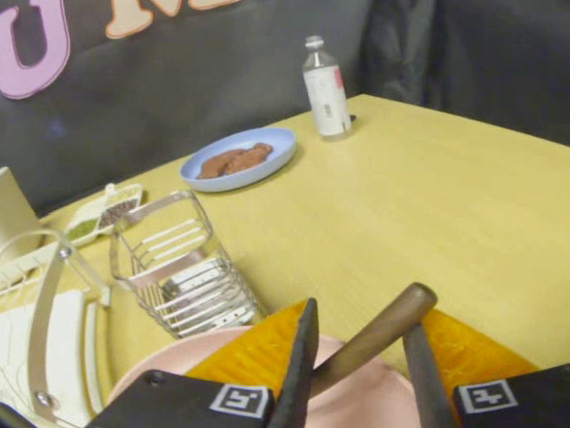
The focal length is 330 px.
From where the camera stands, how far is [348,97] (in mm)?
875

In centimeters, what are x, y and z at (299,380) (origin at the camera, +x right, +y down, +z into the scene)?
(0.1, 6.0, 9.1)

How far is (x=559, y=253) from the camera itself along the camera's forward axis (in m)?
0.20

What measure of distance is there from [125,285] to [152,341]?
11.1 cm

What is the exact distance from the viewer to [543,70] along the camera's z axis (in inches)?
23.63

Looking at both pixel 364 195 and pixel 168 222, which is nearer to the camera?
pixel 364 195

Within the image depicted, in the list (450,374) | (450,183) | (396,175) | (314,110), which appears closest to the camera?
(450,374)

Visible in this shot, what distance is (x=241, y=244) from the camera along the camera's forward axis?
13.99 inches

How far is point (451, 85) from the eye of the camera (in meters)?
0.94

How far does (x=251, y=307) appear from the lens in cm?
25.0

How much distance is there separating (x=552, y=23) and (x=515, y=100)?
1.020 ft

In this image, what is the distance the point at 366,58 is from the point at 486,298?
88.6 centimetres

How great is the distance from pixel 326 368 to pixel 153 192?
0.53 metres

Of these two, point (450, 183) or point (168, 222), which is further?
point (168, 222)

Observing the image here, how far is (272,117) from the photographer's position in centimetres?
85.4

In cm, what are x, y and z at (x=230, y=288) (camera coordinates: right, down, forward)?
(-4.2, 6.3, 23.7)

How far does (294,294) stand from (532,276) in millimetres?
192

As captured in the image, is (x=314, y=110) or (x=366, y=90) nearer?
(x=314, y=110)

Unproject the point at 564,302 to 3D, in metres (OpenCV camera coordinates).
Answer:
(0.187, 0.081, 0.160)

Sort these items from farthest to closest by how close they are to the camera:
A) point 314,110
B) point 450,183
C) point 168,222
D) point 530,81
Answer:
1. point 530,81
2. point 314,110
3. point 168,222
4. point 450,183

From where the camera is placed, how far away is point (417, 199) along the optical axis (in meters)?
0.33

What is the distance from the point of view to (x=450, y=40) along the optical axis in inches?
33.08

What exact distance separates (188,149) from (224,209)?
48.6 centimetres
